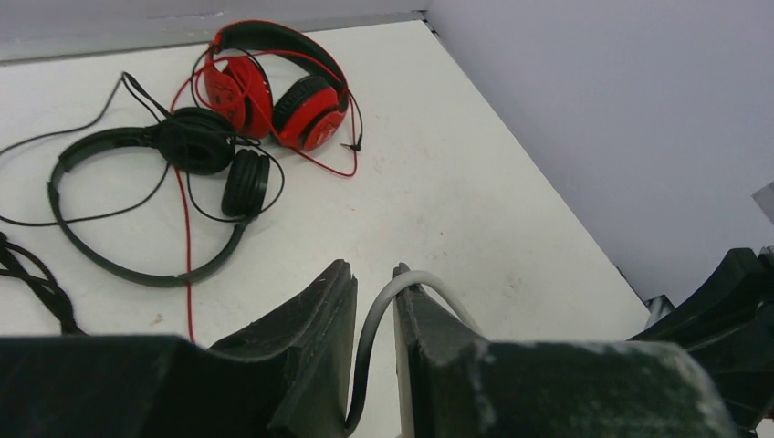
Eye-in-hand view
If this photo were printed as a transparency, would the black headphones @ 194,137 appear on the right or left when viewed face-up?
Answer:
left
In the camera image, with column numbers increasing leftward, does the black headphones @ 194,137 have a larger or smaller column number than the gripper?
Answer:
larger
